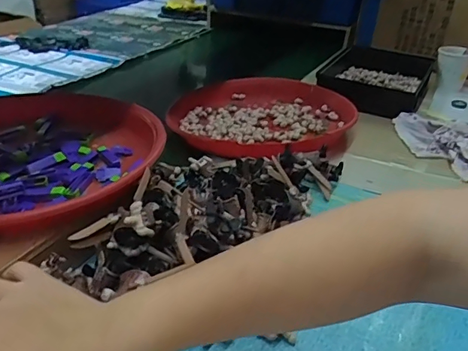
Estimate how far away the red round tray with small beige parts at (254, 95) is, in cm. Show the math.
Opposite edges: (165, 116), (358, 116)
Real size ~ 34.6 cm
Size in the image = 358 - 165 = 193 px
Focal length ~ 460 px
Depth = focal length * real size / size in the image = 460 * 34.6 / 193 = 82.5 cm
